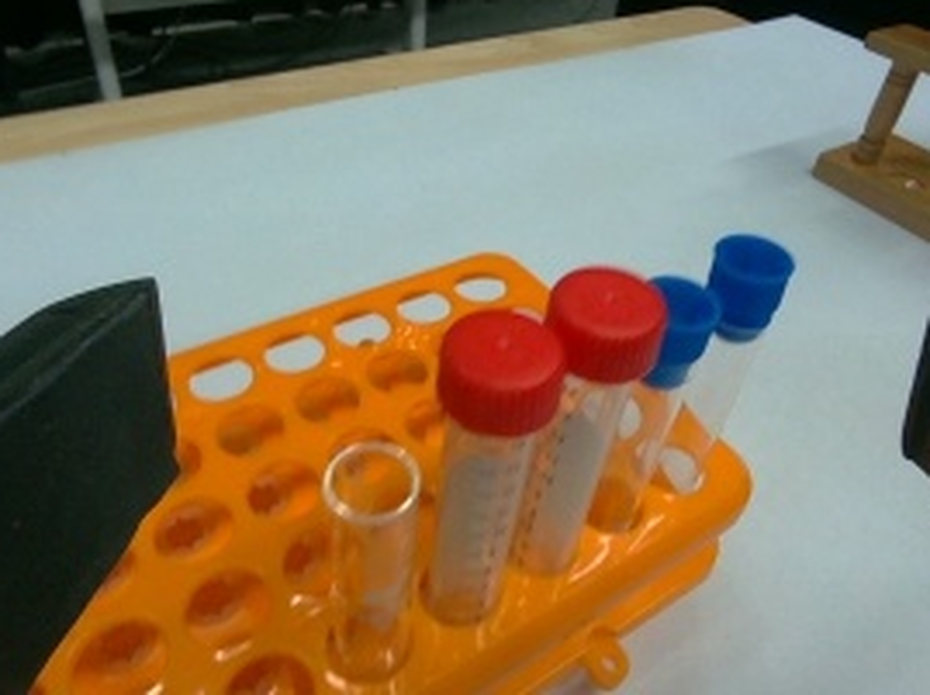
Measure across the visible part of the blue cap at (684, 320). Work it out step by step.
Real span ≈ 2.1 cm
Endpoints: (679, 386), (687, 283)
Span in the image = sqrt((687 - 679)^2 + (386 - 283)^2) = 103 px
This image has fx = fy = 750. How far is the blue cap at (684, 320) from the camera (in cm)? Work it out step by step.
Distance = focal length * real span / span in the image = 750 * 2.1 / 103 = 15.3 cm
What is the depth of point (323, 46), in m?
2.12
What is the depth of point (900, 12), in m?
1.08
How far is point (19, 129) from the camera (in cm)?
44.8
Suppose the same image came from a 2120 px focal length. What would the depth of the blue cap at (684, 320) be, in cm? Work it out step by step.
Distance = focal length * real span / span in the image = 2120 * 2.1 / 103 = 43.2 cm
